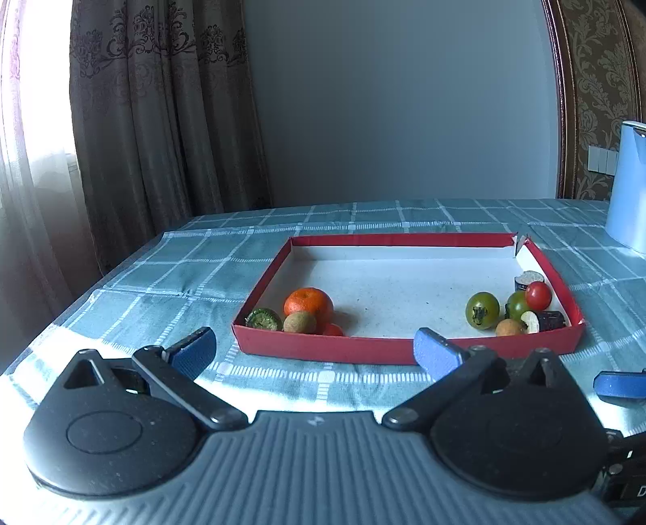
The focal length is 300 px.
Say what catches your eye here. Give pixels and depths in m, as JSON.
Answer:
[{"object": "red tray", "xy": [403, 350], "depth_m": 0.213}, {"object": "orange", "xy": [308, 303], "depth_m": 0.264}]

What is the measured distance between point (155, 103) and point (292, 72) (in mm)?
623

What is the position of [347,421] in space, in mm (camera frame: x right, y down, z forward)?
(7, 37, 60)

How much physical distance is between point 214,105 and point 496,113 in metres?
1.064

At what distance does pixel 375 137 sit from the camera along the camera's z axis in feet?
3.579

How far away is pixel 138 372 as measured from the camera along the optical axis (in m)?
0.083

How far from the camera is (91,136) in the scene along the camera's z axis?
62.5cm

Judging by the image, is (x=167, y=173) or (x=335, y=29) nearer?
(x=167, y=173)

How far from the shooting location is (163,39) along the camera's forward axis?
698mm

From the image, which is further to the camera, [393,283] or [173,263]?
[173,263]

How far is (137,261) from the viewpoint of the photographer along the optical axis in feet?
1.582

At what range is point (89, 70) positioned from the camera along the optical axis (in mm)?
578

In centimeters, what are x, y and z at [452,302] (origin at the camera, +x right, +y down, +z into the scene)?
(14.1, 4.7, 28.6)

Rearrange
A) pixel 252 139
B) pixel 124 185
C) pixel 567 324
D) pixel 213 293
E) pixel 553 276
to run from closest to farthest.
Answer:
1. pixel 567 324
2. pixel 553 276
3. pixel 213 293
4. pixel 124 185
5. pixel 252 139

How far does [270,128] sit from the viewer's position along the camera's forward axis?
1.233m

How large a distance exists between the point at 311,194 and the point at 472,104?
0.775m

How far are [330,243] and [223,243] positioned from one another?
0.211m

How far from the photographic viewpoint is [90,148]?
62.7cm
